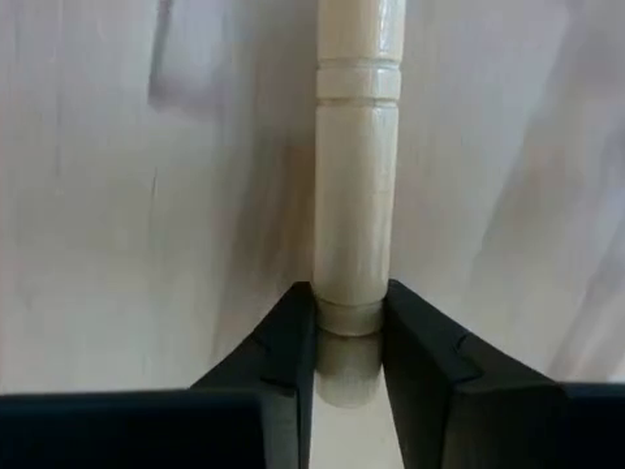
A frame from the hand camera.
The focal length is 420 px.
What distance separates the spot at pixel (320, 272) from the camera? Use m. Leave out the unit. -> 0.093
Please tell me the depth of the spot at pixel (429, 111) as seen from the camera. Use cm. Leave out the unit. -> 10.3
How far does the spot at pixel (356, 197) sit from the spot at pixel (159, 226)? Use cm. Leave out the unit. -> 5.2
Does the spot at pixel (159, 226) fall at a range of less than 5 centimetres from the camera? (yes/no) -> no
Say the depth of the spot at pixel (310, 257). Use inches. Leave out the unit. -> 4.5
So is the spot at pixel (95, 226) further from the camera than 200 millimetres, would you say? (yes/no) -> no
